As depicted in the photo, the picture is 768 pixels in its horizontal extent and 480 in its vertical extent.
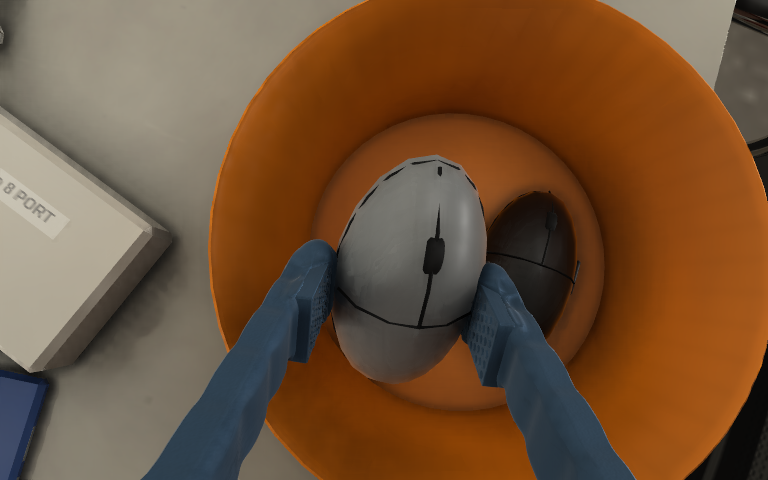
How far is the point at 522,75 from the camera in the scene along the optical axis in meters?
0.263

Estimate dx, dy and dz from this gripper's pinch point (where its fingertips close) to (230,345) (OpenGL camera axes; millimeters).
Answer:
(-71, -25, -9)

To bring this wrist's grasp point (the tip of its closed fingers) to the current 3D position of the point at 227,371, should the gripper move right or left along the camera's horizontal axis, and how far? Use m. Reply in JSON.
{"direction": "left", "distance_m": 0.043}

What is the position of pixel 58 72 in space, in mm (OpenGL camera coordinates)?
(-217, 112, -291)

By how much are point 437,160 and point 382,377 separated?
93 millimetres

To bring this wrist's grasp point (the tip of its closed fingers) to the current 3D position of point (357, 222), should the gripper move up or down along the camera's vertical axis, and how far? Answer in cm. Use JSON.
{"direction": "up", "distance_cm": 2.6}

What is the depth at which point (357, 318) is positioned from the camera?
0.162 meters

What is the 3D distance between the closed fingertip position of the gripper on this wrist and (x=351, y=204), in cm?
12.1

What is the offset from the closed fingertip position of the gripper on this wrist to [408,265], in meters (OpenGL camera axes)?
(0.002, 0.012, 0.029)

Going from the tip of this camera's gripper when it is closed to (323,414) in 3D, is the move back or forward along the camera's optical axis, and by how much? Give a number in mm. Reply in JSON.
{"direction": "forward", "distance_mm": 36}

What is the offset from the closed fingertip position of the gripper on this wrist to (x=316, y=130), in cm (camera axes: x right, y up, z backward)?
(-4.5, 8.2, -7.3)

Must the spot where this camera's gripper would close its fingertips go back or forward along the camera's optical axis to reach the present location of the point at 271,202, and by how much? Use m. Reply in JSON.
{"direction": "forward", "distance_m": 0.059}

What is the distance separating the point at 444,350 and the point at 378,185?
72mm

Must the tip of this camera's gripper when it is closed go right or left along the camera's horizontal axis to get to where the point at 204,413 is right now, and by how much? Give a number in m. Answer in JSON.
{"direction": "left", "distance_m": 0.043}

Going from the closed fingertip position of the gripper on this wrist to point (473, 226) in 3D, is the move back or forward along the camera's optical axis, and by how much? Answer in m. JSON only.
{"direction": "back", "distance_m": 0.025}

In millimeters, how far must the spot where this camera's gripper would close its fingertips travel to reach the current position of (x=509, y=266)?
100

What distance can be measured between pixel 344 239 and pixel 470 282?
0.161 ft

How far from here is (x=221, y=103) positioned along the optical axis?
29.3cm

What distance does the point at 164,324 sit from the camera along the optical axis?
0.892ft

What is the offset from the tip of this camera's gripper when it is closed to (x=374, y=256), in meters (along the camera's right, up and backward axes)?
(-0.009, 0.015, 0.026)
